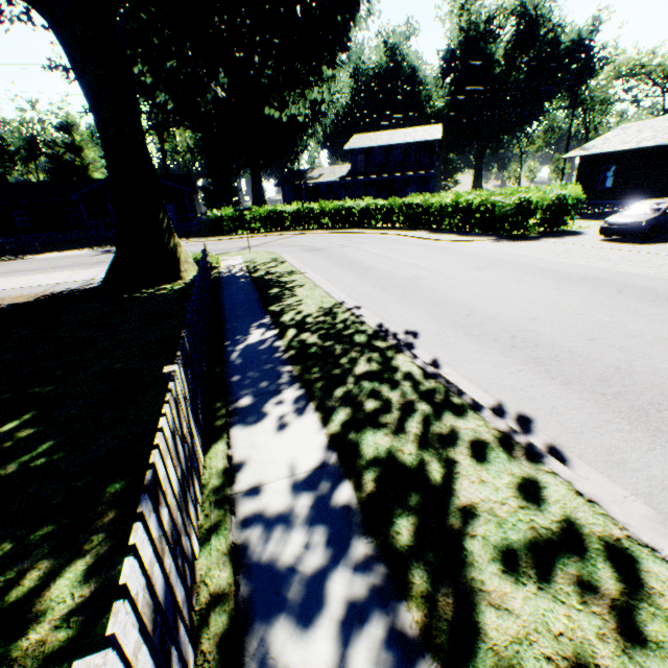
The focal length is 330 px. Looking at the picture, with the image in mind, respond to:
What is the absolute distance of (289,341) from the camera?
22.5 ft

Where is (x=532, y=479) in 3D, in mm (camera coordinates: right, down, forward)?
(1953, 1430, 3281)

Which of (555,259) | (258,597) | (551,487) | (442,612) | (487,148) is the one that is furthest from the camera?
(487,148)

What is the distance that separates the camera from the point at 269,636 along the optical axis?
225cm

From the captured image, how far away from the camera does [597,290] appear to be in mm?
8867

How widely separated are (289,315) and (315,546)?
20.0 ft

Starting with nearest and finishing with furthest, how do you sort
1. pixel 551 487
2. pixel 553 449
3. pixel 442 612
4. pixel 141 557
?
pixel 141 557
pixel 442 612
pixel 551 487
pixel 553 449

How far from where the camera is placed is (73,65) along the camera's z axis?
11023 millimetres

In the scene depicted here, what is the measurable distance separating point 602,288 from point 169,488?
1096 centimetres

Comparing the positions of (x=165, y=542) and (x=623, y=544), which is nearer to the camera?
(x=165, y=542)

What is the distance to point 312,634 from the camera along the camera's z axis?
224 cm

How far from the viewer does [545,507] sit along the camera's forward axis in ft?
9.81

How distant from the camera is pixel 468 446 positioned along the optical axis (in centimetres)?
376

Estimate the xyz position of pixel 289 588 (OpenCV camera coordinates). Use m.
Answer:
(-0.33, 1.92, 2.52)

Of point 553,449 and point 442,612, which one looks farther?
point 553,449

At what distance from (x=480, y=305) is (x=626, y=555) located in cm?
653

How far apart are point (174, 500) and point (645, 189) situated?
33.4 meters

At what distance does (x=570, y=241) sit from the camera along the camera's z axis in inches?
638

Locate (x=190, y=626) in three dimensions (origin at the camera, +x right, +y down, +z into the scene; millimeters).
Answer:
(-965, 1969, 2246)

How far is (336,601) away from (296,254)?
56.6 ft

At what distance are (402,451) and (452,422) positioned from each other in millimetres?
848

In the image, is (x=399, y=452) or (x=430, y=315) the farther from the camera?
(x=430, y=315)

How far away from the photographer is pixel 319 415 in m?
4.47
